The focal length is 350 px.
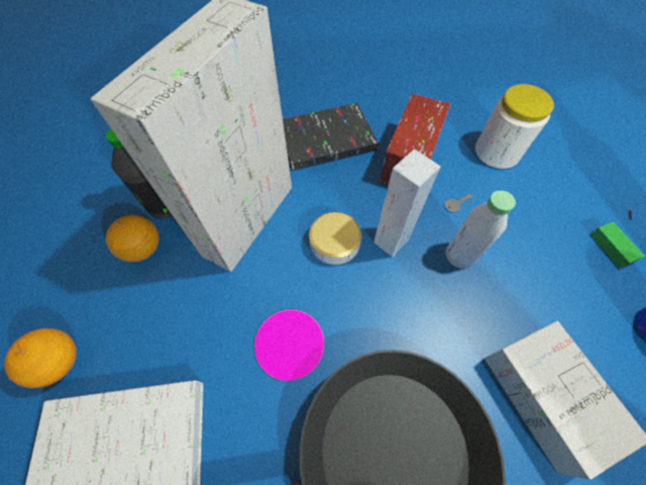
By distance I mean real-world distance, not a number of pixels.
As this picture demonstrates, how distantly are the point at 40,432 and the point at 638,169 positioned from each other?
105.8cm

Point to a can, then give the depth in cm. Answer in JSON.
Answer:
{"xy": [335, 237], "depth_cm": 56.2}

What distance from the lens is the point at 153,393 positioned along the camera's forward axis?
0.46 metres

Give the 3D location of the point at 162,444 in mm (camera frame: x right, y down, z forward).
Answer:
(-198, 248, 429)

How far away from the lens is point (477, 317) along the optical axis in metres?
0.53

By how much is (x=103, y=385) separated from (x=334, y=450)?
33.4 centimetres

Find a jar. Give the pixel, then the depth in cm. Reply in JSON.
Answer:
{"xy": [514, 125], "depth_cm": 58.2}

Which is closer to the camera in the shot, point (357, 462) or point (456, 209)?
point (357, 462)

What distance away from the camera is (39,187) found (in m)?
0.66

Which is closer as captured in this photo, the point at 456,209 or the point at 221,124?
the point at 221,124

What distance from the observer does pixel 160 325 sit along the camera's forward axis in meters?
0.53

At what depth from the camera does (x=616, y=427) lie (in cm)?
40.7

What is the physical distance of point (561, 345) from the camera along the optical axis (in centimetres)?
45.3

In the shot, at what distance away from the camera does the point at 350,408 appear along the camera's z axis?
47.1 centimetres

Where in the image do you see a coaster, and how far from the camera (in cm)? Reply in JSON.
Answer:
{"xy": [289, 345], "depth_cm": 51.2}

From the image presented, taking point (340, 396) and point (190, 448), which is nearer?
point (190, 448)

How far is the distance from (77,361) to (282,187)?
0.41 m

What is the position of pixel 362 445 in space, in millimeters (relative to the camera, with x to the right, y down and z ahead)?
(52, 262, 451)

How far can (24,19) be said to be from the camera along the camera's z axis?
3.022ft

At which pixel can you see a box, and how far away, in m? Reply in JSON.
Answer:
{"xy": [208, 126], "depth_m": 0.372}

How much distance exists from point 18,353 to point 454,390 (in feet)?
1.85
